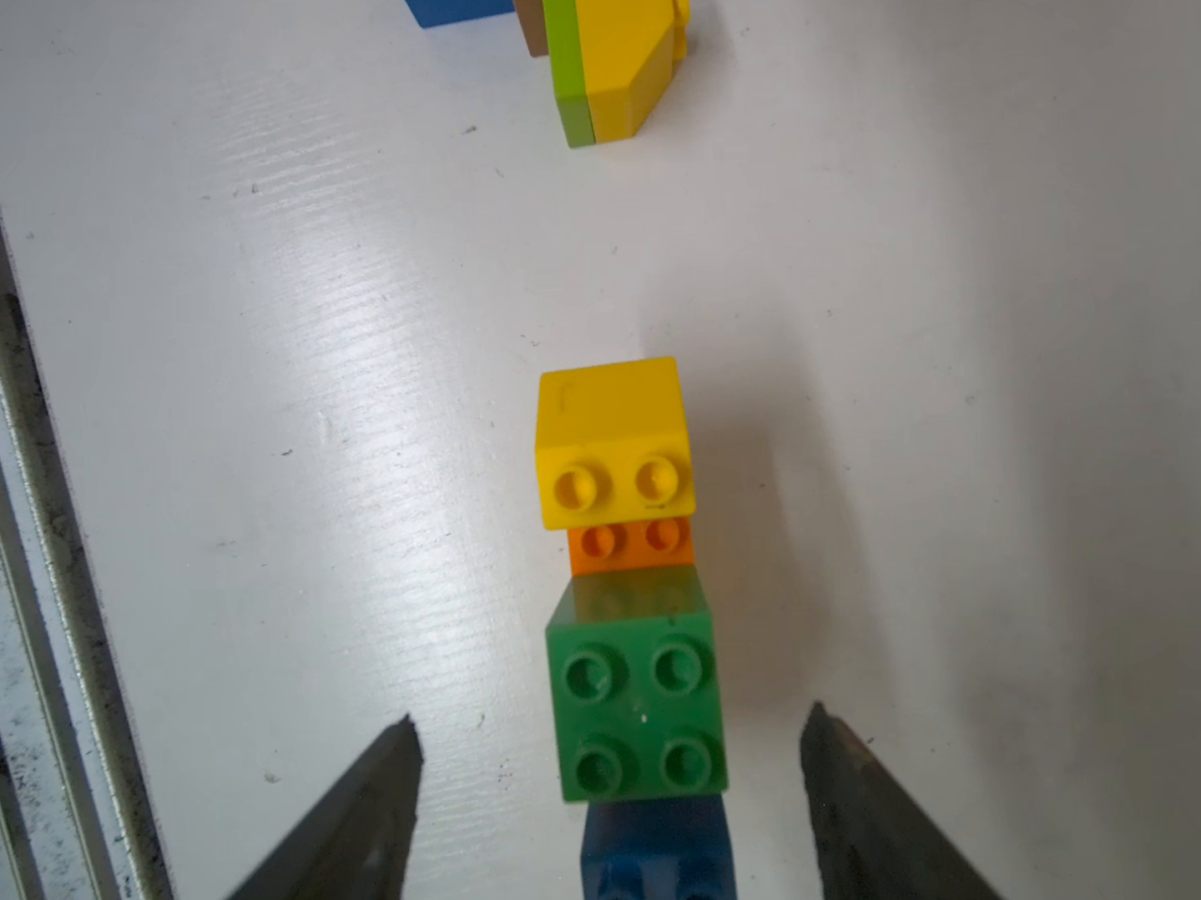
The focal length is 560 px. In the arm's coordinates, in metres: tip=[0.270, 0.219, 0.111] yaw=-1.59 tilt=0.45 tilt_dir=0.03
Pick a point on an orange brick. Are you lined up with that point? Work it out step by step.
Orange brick: at (630, 545)
Where the gripper would land: (602, 713)
Gap right in the image ≈ 0.006 m
Gap up in the image ≈ 0.026 m
Image right, in the arm's axes = (cos(yaw), sin(yaw)) = (cos(-1.59), sin(-1.59)) = (-0.019, -1.000)
Image up, in the arm's axes = (-sin(yaw), cos(yaw)) = (1.000, -0.019)
Move = gap right × image right + gap up × image up = 0.006 × (-0.019, -1.000) + 0.026 × (1.000, -0.019) = (0.026, -0.006) m
New position = tip + move = (0.270, 0.219) + (0.026, -0.006) = (0.296, 0.213) m
Distance to move = √(0.026² + (-0.006)²) = 0.027 m
Lined up (within 0.02 m)? 0.027 ≥ 0.02, so no
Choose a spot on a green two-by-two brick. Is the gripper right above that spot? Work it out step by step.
Green two-by-two brick: at (634, 696)
Where the gripper would land: (602, 713)
Gap right in the image ≈ 0.007 m
Gap up in the image ≈ 0.003 m
Image right, in the arm's axes = (cos(yaw), sin(yaw)) = (cos(-1.59), sin(-1.59)) = (-0.019, -1.000)
Image up, in the arm's axes = (-sin(yaw), cos(yaw)) = (1.000, -0.019)
Move = gap right × image right + gap up × image up = 0.007 × (-0.019, -1.000) + 0.003 × (1.000, -0.019) = (0.003, -0.007) m
New position = tip + move = (0.270, 0.219) + (0.003, -0.007) = (0.273, 0.212) m
Distance to move = √(0.003² + (-0.007)²) = 0.008 m
Lined up (within 0.02 m)? 0.008 < 0.02, so yes
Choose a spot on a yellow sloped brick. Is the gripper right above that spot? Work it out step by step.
Yellow sloped brick: at (610, 432)
Where the gripper would land: (602, 713)
Gap right in the image ≈ 0.002 m
Gap up in the image ≈ 0.052 m
Image right, in the arm's axes = (cos(yaw), sin(yaw)) = (cos(-1.59), sin(-1.59)) = (-0.019, -1.000)
Image up, in the arm's axes = (-sin(yaw), cos(yaw)) = (1.000, -0.019)
Move = gap right × image right + gap up × image up = 0.002 × (-0.019, -1.000) + 0.052 × (1.000, -0.019) = (0.052, -0.003) m
New position = tip + move = (0.270, 0.219) + (0.052, -0.003) = (0.322, 0.216) m
Distance to move = √(0.052² + (-0.003)²) = 0.052 m
Lined up (within 0.02 m)? 0.052 ≥ 0.02, so no
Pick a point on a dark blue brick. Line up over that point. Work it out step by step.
Dark blue brick: at (654, 866)
Where the gripper would land: (602, 713)
Gap right in the image ≈ 0.012 m
Gap up in the image ≈ -0.034 m
Image right, in the arm's axes = (cos(yaw), sin(yaw)) = (cos(-1.59), sin(-1.59)) = (-0.019, -1.000)
Image up, in the arm's axes = (-sin(yaw), cos(yaw)) = (1.000, -0.019)
Move = gap right × image right + gap up × image up = 0.012 × (-0.019, -1.000) + (-0.034) × (1.000, -0.019) = (-0.034, -0.011) m
New position = tip + move = (0.270, 0.219) + (-0.034, -0.011) = (0.236, 0.208) m
Distance to move = √((-0.034)² + (-0.011)²) = 0.036 m
Lined up before the move (within 0.02 m)? 0.036 ≥ 0.02, so no
